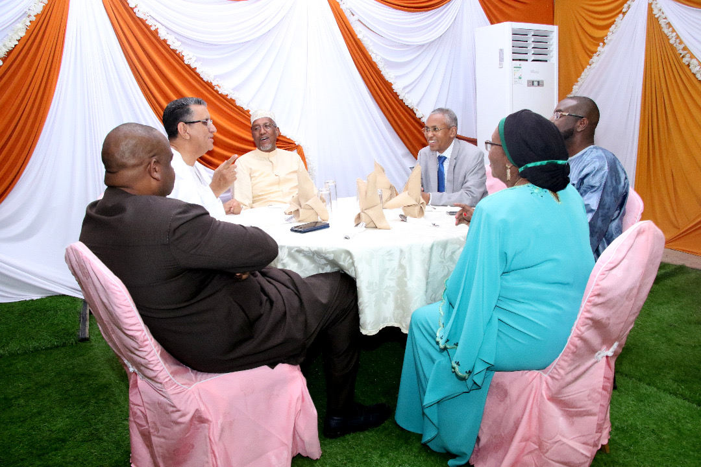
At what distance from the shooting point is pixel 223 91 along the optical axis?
13.9ft

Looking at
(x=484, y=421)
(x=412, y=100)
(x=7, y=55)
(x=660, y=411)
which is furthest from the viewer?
(x=412, y=100)

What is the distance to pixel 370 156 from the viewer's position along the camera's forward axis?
5.09 metres

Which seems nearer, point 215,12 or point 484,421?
point 484,421

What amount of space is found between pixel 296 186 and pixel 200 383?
2.54 metres

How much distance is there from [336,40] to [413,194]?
9.24ft

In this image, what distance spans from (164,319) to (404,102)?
407 centimetres

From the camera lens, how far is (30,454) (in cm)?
207

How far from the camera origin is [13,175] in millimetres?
3701

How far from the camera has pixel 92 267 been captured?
1.41 metres

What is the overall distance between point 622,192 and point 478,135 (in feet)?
10.8

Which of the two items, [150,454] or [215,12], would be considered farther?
[215,12]

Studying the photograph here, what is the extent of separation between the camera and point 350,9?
4.71 metres

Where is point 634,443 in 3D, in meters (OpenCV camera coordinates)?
(1.10, 0.82, 1.97)

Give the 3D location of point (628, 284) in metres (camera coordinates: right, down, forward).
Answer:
(0.81, 0.15, 1.48)

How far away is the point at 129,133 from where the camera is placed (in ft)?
5.01

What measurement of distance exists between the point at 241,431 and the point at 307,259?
71cm

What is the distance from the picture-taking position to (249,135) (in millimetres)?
4395

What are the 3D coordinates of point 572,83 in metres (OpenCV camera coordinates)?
(2.43, -1.64, 5.54)

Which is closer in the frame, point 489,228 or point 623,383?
point 489,228

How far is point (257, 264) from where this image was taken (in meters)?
1.56

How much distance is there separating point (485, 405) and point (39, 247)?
359 centimetres

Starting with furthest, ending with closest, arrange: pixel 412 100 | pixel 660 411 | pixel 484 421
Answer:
1. pixel 412 100
2. pixel 660 411
3. pixel 484 421
